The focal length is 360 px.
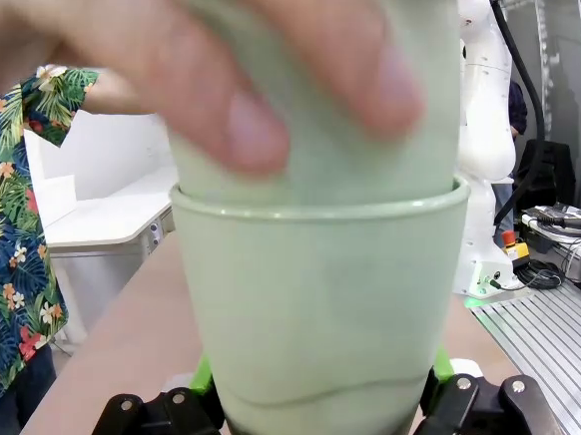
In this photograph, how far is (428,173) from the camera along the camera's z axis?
2.79 inches

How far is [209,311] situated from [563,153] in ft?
10.819

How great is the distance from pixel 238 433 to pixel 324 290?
0.065 meters

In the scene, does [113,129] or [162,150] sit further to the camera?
[162,150]

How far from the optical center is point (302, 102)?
63 mm

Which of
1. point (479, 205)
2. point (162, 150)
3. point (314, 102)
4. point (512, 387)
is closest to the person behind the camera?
point (314, 102)

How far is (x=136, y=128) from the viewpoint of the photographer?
290.2cm

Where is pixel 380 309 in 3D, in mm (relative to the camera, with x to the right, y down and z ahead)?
(20, 20, 76)

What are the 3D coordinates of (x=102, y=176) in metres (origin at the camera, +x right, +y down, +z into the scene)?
(-1.294, -0.293, 2.252)

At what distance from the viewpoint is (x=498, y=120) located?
673 millimetres

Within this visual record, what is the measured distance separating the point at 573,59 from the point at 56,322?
12.431ft

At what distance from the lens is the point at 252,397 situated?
8.9cm

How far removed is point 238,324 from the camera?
0.080m

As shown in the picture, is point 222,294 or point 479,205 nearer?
point 222,294

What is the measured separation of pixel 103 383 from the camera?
387mm

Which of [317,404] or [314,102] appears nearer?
[314,102]

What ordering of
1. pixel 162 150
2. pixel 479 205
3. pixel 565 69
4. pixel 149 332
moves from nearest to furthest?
pixel 149 332, pixel 479 205, pixel 565 69, pixel 162 150

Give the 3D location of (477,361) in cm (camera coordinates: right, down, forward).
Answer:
(24.2, 18.4, 39.7)

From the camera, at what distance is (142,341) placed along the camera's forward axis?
1.577ft

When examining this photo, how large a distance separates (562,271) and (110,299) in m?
2.535

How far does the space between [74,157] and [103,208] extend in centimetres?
83.8

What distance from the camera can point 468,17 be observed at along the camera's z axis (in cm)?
61.8

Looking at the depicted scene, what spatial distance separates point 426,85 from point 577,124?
3.519 m
